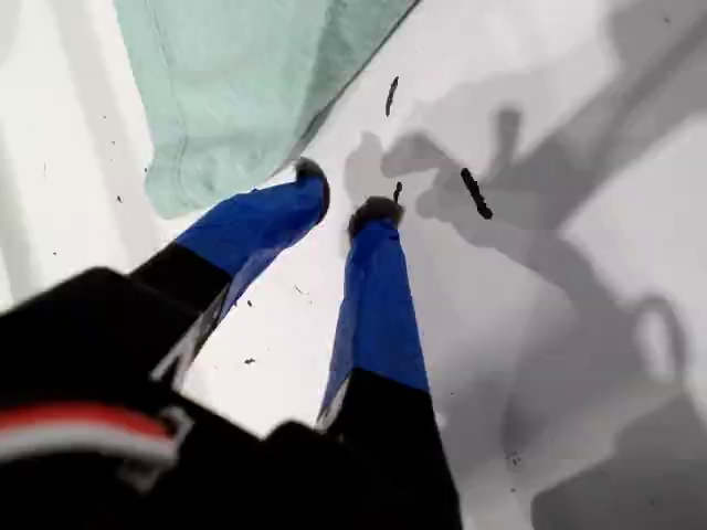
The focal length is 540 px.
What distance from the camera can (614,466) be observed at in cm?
14.2

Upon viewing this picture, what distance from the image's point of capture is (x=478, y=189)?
0.140 m

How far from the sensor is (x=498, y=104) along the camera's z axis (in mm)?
131

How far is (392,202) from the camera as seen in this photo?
15.6 centimetres

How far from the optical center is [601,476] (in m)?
0.145

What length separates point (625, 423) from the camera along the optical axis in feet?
0.450
